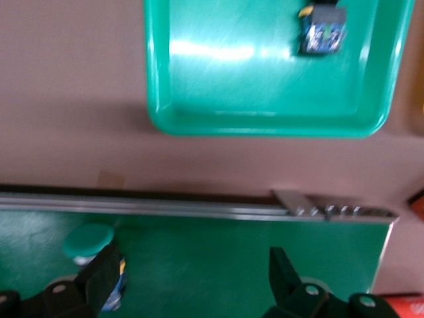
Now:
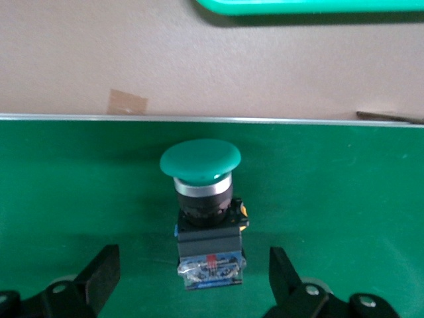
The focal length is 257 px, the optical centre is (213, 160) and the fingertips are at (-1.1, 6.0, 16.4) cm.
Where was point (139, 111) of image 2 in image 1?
[119, 185]
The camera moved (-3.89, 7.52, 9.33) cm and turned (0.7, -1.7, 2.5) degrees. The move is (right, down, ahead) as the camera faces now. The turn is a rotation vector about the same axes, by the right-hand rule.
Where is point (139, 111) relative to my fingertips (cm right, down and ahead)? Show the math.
Same point in image 1: (119, 185)
Lens distortion: small
Corrected for the turn = (119, 185) rotated by (-0.7, 1.7, -2.5) degrees = (129, 192)
Disparity in y = 192 - 111 = 81 px
Pixels from centre = 192 - 160 = 32 px
Depth = (focal length × move down - pixels from centre × move ahead) / disparity = (257 × 7.52 - 32 × 9.33) / 81 = (1932.64 - 298.56) / 81 = 1634.08 / 81 = 20.2 cm
Right of the camera = (x - centre x) × depth / focal length = (139 - 213) × 20.2 / 257 = -5.8 cm
Down from the camera = (y - centre y) × depth / focal length = (111 - 160) × 20.2 / 257 = -3.9 cm
Offset = (right, down, depth) - fingertips = (-5.8, -3.9, 20.2) - (-1.1, 6.0, 16.4) = (-4.7, -9.9, 3.8) cm
Between the fingers? no
